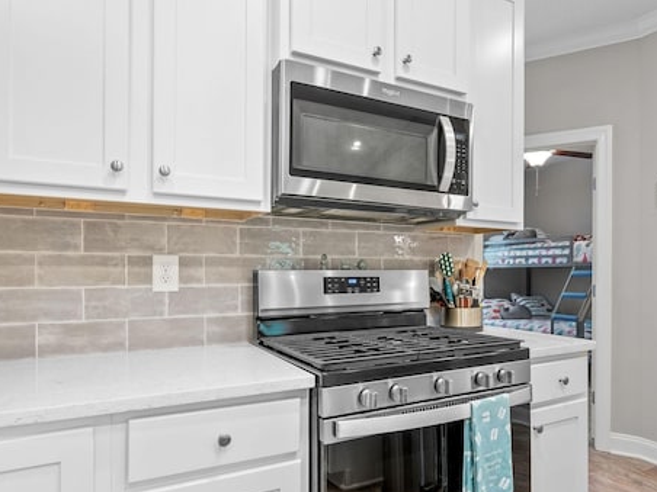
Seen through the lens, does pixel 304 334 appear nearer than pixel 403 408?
No

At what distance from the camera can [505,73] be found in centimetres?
215

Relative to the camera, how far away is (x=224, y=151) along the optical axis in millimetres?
1575

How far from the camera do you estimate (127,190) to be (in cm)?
147

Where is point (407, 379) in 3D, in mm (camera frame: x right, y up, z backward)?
(233, -392, -1423)

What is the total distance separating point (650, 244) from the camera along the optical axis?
298cm

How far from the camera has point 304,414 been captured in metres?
1.35

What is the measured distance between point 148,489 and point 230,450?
7.9 inches

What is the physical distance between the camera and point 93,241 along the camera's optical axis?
169 cm

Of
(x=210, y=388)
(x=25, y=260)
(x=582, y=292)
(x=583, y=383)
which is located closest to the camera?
(x=210, y=388)

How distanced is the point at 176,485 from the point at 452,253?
1604 millimetres

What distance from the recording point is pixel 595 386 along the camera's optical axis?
317 cm

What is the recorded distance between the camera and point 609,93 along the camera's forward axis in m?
3.18

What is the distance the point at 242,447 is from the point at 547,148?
118 inches

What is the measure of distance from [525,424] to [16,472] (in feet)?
4.86

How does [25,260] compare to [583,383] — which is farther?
[583,383]

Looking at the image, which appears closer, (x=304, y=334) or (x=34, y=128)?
(x=34, y=128)

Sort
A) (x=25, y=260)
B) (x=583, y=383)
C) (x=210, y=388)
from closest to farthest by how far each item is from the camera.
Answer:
(x=210, y=388) < (x=25, y=260) < (x=583, y=383)

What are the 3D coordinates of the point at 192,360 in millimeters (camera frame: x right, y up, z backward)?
(-417, -356, -1555)

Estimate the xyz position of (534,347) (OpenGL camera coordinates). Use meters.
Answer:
(0.77, -0.38, -1.78)

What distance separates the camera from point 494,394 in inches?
62.7

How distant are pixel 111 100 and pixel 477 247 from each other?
1.73 m

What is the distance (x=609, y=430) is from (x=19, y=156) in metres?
3.50
